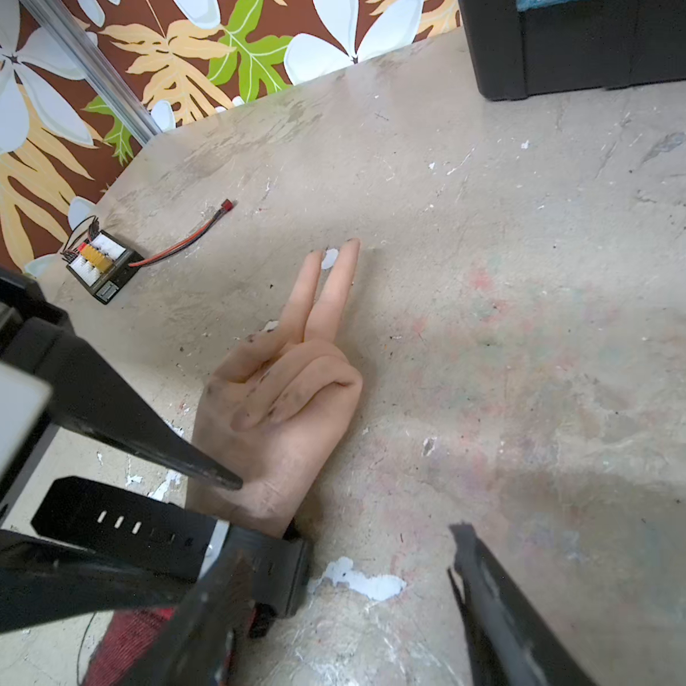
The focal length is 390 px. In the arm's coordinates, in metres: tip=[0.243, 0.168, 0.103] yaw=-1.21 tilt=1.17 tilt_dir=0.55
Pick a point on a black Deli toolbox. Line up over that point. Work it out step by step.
Black Deli toolbox: pixel (579, 44)
Going straight down, the gripper lands at: (446, 606)
Offset right in the image ~ 0.148 m
Offset up in the image ~ 0.297 m
Image right, in the arm's axes = (cos(yaw), sin(yaw)) = (cos(-1.21), sin(-1.21)) = (0.353, -0.936)
Image up, in the arm's axes = (-sin(yaw), cos(yaw)) = (0.936, 0.353)
Move = offset right * image right + offset up * image up = 0.148 * (0.353, -0.936) + 0.297 * (0.936, 0.353) = (0.330, -0.034) m
Target = tip + move = (0.243, 0.168) + (0.330, -0.034) = (0.573, 0.134) m
Distance to move = sqrt(0.330**2 + (-0.034)**2) = 0.332 m
Lined up already (within 0.02 m)? 0.332 >= 0.02, so no
